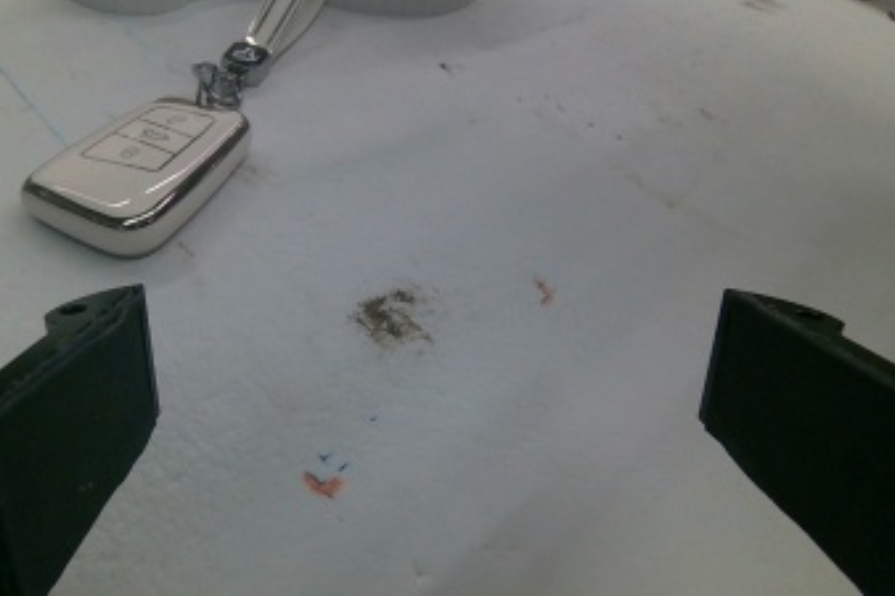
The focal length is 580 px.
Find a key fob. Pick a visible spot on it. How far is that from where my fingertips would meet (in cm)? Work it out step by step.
Where the fingertips would meet: pixel (420, 316), depth ≈ 11.4 cm
Key fob: pixel (123, 189), depth ≈ 16.1 cm
Ahead = object depth - fingertip depth = 16.1 - 11.4 = 4.7 cm
Right of the fingertips ≈ -7.9 cm
Down from the fingertips ≈ -3.2 cm
Total distance = √(ahead² + right² + down²) = √(4.7² + (-7.9)² + (-3.2)²) = 9.7 cm
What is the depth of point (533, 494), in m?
0.145
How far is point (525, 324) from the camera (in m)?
0.182
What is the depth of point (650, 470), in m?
0.157
